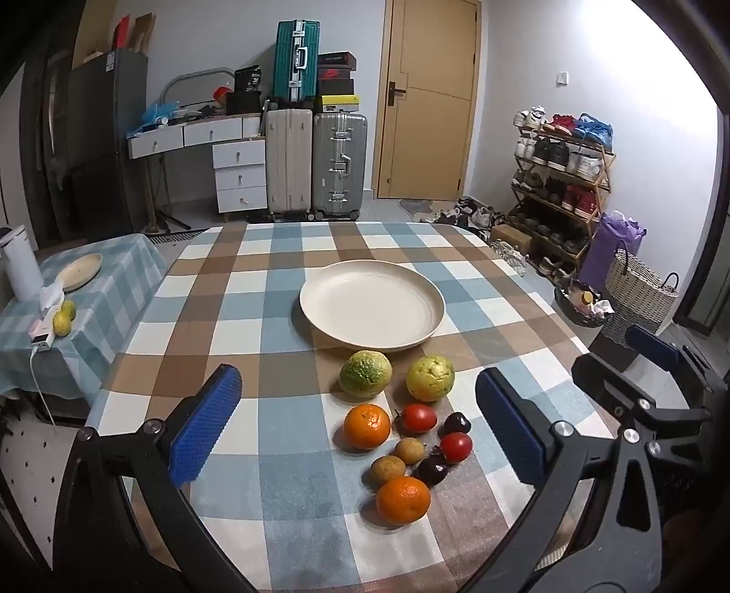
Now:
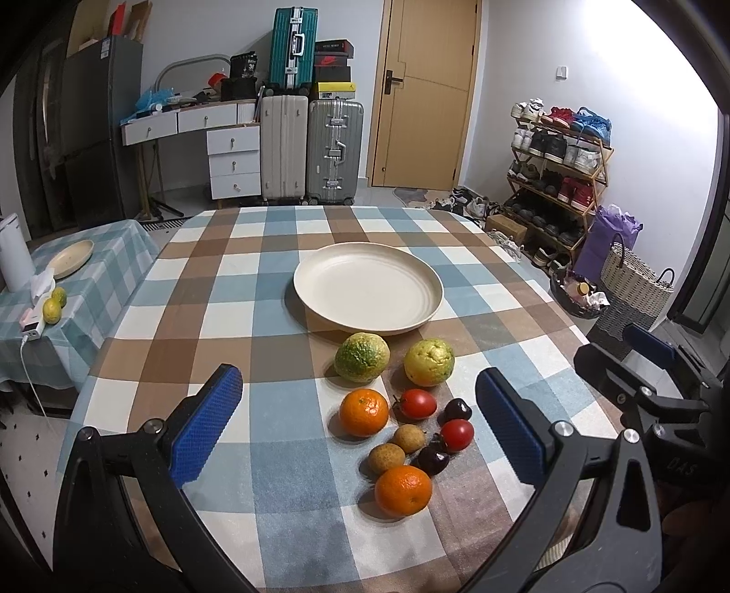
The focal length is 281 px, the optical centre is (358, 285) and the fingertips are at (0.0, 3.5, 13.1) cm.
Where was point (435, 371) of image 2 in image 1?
[436, 386]
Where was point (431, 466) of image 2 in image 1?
[430, 477]
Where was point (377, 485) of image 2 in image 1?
[378, 495]
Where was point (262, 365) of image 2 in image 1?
[270, 381]
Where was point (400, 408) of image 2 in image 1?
[401, 422]
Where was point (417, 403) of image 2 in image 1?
[418, 417]
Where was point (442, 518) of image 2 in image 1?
[441, 526]
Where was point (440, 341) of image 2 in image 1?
[440, 358]
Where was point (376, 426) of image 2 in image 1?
[378, 439]
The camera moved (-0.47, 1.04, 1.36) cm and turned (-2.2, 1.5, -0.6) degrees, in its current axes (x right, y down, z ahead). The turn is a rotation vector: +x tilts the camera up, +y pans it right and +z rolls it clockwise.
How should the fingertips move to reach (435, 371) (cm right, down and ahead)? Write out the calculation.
In image 1: (436, 386)
Lens distortion: too large to triangulate
Estimated depth: about 27.0 cm
Right of the camera: about 8.0 cm
Down from the camera: about 8.8 cm
Offset = (right, down, depth) - fingertips = (8.0, 8.8, 27.0) - (0.0, 3.5, 13.1) = (8.0, 5.3, 13.9) cm
Between the fingers? no
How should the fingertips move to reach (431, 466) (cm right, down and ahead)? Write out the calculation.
In image 1: (430, 477)
Lens distortion: too large to triangulate
Estimated depth: about 20.4 cm
Right of the camera: about 6.5 cm
Down from the camera: about 16.0 cm
Offset = (right, down, depth) - fingertips = (6.5, 16.0, 20.4) - (0.0, 3.5, 13.1) = (6.5, 12.5, 7.3) cm
Between the fingers? no
